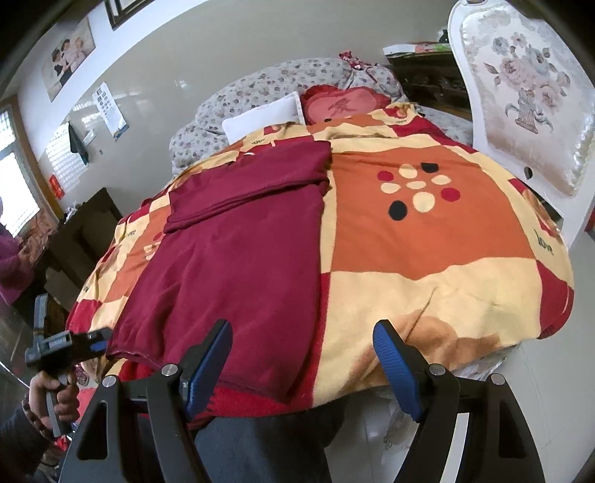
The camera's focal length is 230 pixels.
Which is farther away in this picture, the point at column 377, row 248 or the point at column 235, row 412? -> The point at column 377, row 248
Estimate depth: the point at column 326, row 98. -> Approximately 35.1 in
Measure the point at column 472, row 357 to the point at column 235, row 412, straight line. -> Approximately 8.5 in
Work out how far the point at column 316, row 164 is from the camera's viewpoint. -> Approximately 15.3 in
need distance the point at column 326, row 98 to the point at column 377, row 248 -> Approximately 39.6 in
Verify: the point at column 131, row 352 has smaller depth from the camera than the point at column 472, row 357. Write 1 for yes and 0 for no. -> 0
